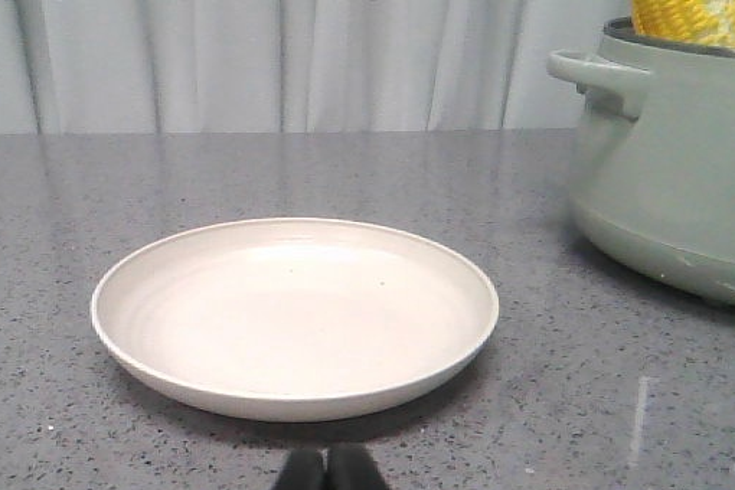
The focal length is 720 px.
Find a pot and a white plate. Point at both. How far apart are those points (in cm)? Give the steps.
Pot: pixel (686, 173), depth ≈ 36.2 cm
White plate: pixel (299, 320), depth ≈ 36.8 cm
Difference across the image ≈ 20.7 cm
Depth difference = 36.8 − 36.2 = 0.6 cm
Total distance = √(difference across the image² + depth difference²) = √(20.7² + 0.6²) = 20.7 cm
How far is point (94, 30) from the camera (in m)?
0.70
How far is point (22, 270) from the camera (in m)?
0.44
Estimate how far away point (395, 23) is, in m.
0.74
